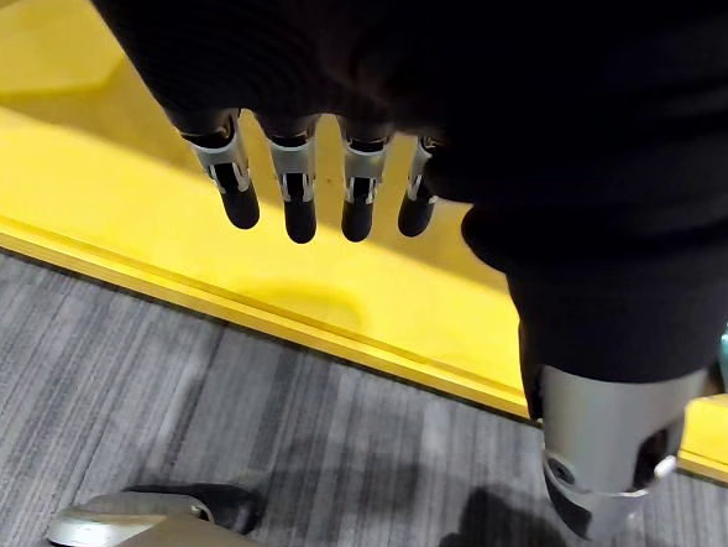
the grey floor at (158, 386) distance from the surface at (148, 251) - 23.1 cm
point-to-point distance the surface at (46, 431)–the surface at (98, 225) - 29.1 cm
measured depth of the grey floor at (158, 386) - 53.7 cm
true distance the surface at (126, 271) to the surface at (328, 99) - 41.7 cm
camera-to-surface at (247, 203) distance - 16.0 cm
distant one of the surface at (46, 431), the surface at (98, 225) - The surface at (46, 431)
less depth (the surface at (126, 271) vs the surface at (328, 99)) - The surface at (328, 99)
